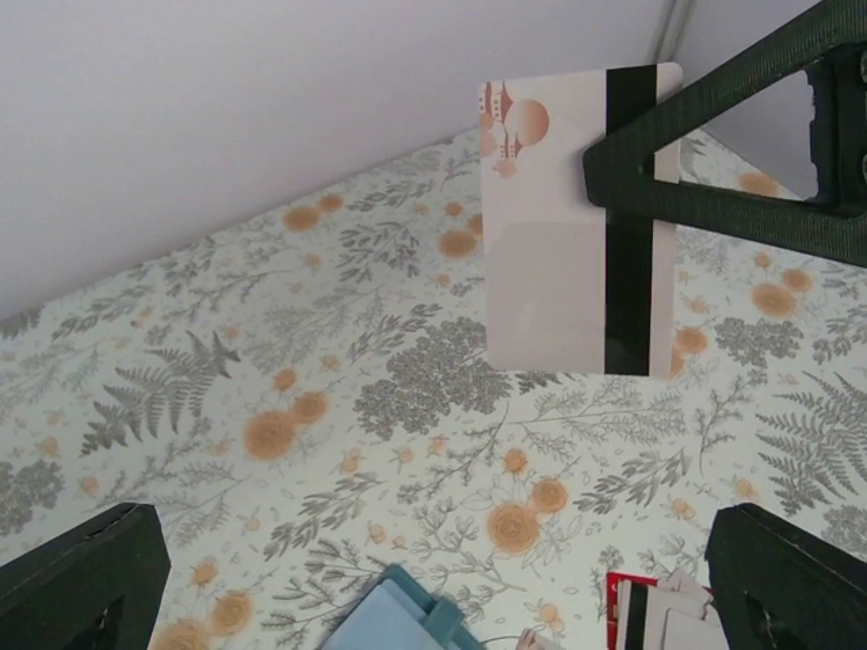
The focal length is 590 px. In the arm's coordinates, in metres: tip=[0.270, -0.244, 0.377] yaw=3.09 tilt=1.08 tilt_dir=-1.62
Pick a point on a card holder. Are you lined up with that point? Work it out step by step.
Card holder: pixel (408, 623)
Spot straight below the gripper: below the image
Offset right in the image ≈ -0.024 m
Offset up in the image ≈ 0.046 m
Image right, in the arm's axes = (cos(yaw), sin(yaw)) = (cos(3.09), sin(3.09)) = (-0.999, 0.052)
Image up, in the arm's axes = (-sin(yaw), cos(yaw)) = (-0.052, -0.999)
Move = offset right × image right + offset up × image up = -0.024 × (-0.999, 0.052) + 0.046 × (-0.052, -0.999) = (0.022, -0.047) m
Target = tip + move = (0.270, -0.244) + (0.022, -0.047) = (0.292, -0.291) m
Distance to move = √(0.022² + (-0.047)²) = 0.052 m
Lined up (within 0.02 m)? 0.052 ≥ 0.02, so no
